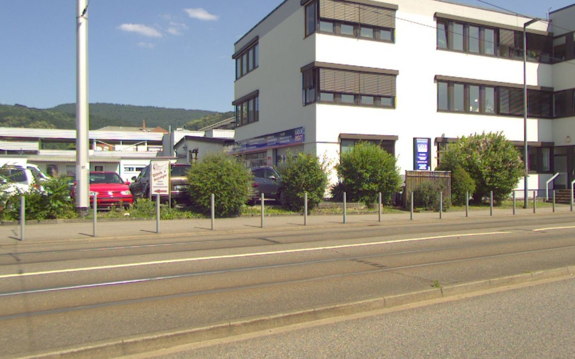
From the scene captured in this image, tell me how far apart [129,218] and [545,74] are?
2860cm

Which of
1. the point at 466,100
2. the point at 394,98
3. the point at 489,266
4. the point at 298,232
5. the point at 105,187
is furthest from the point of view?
the point at 466,100

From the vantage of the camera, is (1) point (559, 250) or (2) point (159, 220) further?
(2) point (159, 220)

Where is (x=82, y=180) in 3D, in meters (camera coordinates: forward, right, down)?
(12.94, -5.95, 0.02)

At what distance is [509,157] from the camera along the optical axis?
23.1 meters

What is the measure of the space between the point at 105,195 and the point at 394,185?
11.9 meters

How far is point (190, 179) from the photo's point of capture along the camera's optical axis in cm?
1460

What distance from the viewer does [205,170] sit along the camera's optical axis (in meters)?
14.6

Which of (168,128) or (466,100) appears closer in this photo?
(466,100)

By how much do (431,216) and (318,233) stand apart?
22.7 ft

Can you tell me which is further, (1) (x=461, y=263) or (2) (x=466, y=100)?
(2) (x=466, y=100)

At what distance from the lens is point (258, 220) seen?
12.6 metres

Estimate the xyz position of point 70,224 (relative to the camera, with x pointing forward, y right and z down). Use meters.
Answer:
(11.40, -5.53, 1.12)

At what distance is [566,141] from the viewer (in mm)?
29610

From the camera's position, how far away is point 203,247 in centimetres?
854

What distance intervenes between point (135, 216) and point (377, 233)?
7168 millimetres

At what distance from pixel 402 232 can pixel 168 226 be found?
5736mm

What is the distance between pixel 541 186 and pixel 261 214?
76.1 ft

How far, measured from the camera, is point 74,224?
11.4m

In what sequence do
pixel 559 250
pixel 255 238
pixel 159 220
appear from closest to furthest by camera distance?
pixel 559 250, pixel 255 238, pixel 159 220

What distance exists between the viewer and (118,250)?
8076mm

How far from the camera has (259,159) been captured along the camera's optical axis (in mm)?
35221

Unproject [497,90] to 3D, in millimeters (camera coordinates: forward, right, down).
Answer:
(32130, 14480, -5937)
